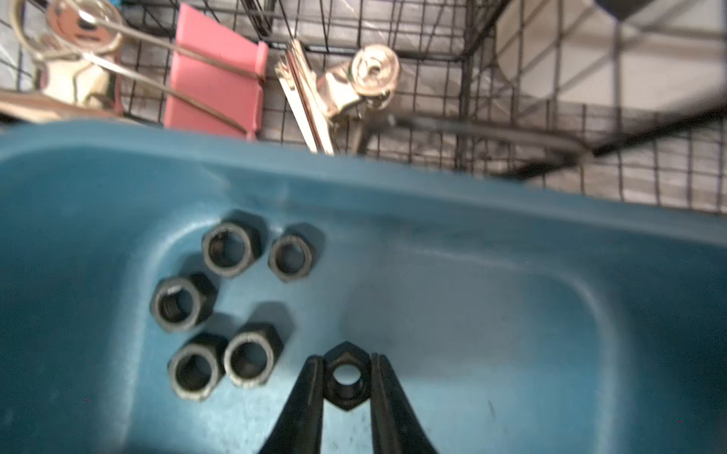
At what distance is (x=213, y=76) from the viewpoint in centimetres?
10.0

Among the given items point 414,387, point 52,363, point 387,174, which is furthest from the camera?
point 414,387

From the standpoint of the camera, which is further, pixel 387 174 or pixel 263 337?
pixel 263 337

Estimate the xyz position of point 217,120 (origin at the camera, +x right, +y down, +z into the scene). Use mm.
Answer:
(-53, -39, 102)

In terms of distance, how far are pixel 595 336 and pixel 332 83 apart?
0.164 meters

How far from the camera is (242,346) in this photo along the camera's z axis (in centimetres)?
10.9

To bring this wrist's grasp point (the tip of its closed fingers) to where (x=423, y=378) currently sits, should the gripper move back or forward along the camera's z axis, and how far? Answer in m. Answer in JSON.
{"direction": "forward", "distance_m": 0.024}

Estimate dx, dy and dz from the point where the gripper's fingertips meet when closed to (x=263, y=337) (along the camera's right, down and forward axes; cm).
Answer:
(-3.6, -0.7, 0.9)

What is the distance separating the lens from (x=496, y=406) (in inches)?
4.71

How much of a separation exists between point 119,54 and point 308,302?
12.2cm

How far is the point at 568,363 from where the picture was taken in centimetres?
12.1

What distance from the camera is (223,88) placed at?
0.102 m

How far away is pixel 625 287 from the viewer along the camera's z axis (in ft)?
0.360

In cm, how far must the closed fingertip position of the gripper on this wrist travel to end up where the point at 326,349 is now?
2.6

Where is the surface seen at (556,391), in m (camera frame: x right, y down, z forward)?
(0.098, 0.074, 0.120)

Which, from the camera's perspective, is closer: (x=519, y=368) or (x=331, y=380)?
(x=331, y=380)

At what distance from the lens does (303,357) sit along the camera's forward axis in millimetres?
117

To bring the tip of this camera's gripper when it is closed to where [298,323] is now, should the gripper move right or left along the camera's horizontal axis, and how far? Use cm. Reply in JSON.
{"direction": "left", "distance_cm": 2.4}

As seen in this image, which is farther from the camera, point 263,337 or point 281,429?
point 263,337

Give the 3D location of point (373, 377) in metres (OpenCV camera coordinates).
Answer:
(0.008, 0.047, 0.083)

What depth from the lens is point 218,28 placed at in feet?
0.326

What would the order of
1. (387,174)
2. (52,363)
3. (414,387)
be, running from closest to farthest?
(387,174), (52,363), (414,387)

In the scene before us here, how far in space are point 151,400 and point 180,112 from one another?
0.381ft

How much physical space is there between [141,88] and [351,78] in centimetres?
10.1

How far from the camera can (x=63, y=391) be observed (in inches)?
3.59

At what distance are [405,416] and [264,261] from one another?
0.266 feet

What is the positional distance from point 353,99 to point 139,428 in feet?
0.533
